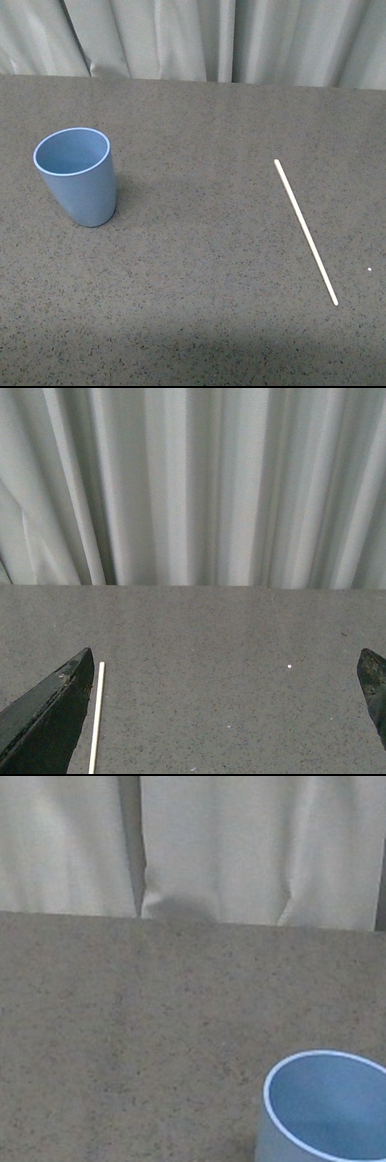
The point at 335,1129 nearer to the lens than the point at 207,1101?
Yep

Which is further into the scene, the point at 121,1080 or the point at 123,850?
The point at 123,850

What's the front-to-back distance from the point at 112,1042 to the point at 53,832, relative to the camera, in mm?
About 99 millimeters

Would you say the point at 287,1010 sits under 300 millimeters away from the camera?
Nope

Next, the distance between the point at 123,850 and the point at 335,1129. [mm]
About 350 millimeters

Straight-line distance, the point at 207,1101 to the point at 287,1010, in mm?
About 142 millimeters

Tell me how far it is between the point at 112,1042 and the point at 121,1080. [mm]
About 45 millimeters

